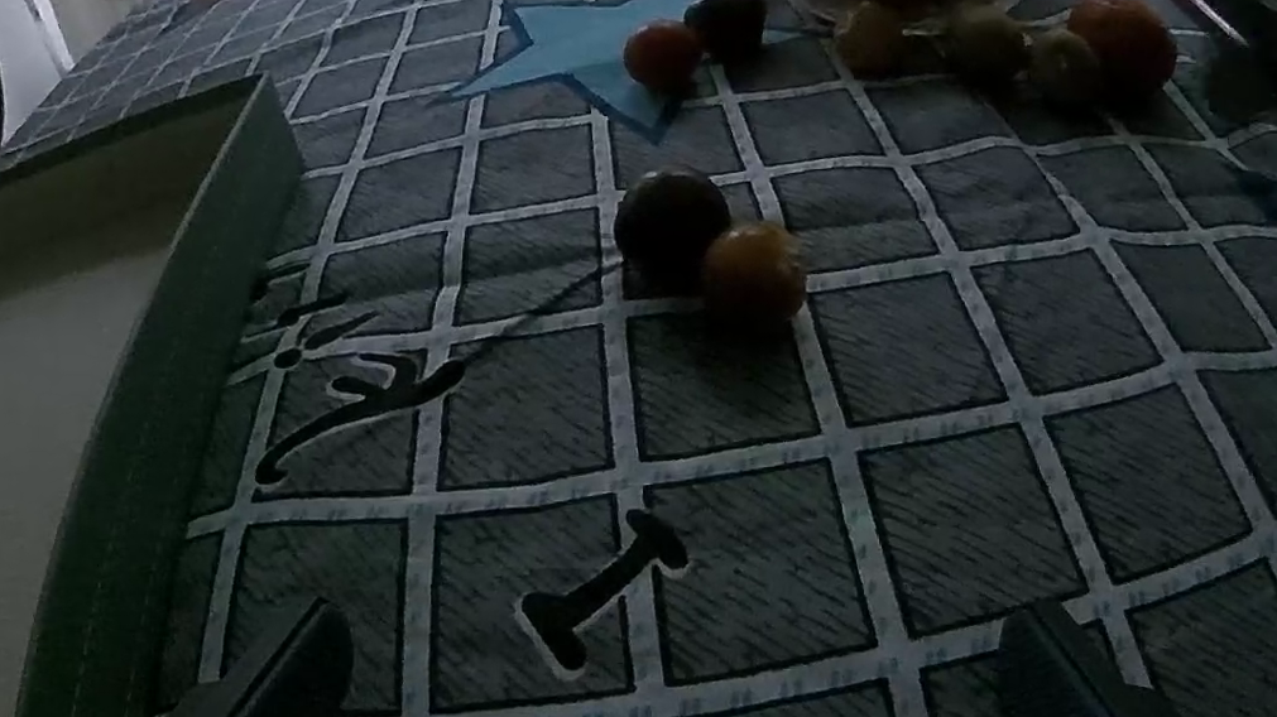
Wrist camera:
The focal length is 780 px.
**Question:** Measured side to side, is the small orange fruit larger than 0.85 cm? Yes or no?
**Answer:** yes

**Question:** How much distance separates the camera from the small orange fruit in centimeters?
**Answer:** about 15.0 cm

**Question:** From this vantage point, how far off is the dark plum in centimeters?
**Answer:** about 16.1 cm

